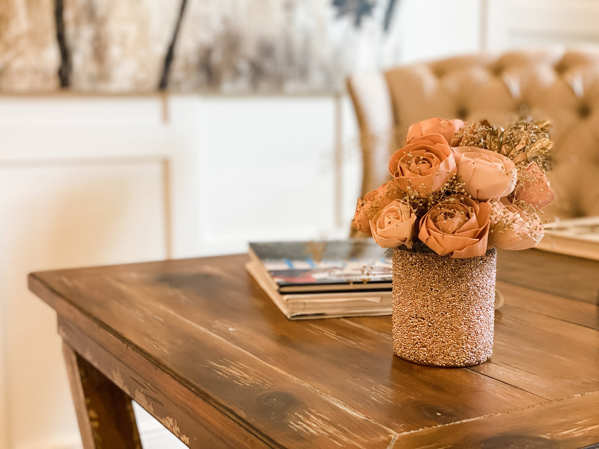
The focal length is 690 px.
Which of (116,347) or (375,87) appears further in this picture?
(375,87)

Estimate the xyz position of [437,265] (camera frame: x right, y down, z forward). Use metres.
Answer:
(0.14, 0.04, 0.70)

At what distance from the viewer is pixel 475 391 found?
64 centimetres

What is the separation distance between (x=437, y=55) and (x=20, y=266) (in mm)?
1552

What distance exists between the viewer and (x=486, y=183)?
65 centimetres

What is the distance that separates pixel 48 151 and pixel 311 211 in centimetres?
86

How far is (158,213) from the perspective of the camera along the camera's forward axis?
2.05m

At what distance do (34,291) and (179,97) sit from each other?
977 mm

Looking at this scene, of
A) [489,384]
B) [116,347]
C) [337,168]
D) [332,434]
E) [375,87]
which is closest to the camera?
[332,434]

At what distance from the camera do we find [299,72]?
2.13 metres

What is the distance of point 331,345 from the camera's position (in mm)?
784

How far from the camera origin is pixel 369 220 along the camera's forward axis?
0.71 metres

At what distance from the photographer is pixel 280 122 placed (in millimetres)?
2197

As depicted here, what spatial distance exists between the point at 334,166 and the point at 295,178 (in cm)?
14

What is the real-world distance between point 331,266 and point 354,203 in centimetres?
128

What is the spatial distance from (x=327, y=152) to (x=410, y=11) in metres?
0.58

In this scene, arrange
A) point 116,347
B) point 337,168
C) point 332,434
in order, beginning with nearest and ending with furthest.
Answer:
point 332,434 < point 116,347 < point 337,168

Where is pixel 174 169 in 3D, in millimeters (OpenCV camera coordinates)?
(-371, -164, 2039)

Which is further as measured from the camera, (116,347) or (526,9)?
(526,9)

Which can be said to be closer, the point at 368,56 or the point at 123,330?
the point at 123,330

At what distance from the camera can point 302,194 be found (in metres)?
2.28

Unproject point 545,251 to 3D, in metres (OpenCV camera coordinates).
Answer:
(0.48, 0.05, 1.33)

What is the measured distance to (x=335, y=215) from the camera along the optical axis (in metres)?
2.34
